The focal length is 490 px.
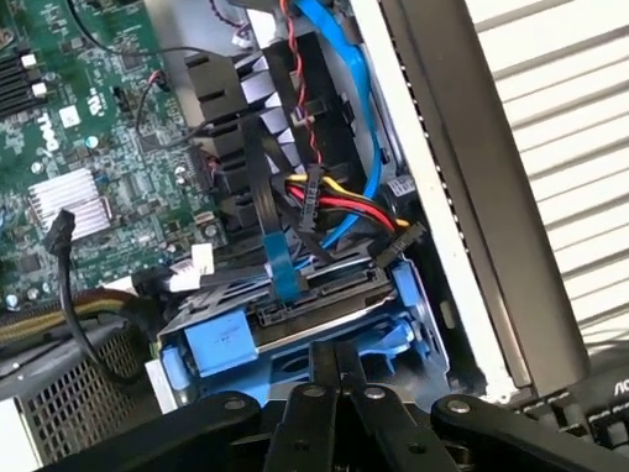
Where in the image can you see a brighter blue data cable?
(340,42)

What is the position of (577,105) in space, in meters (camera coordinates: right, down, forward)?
(0.203, -0.101, 0.377)

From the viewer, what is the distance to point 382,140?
23.1 cm

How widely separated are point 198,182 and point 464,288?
208mm

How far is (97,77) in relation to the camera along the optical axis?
33.4 cm

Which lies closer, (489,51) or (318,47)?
(318,47)

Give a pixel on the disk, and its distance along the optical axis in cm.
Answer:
(297, 309), 21.4 cm

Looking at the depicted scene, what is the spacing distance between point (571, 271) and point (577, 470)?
1.105 ft

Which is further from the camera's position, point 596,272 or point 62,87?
point 596,272

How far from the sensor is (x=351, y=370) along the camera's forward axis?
131mm

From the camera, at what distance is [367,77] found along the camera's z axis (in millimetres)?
201

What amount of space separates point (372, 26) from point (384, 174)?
79 mm

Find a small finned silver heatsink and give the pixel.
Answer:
(69, 203)

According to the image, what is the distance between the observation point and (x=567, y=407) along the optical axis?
0.35 meters

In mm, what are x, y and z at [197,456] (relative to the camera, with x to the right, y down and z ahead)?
(-22, 42, 93)

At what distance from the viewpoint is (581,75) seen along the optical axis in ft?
1.23

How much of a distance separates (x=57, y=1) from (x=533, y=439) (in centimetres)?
38.4

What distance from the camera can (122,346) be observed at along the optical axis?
31.5 cm

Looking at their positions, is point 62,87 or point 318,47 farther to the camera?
point 62,87

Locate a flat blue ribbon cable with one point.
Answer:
(278, 263)

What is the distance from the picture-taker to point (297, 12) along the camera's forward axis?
22.9 cm
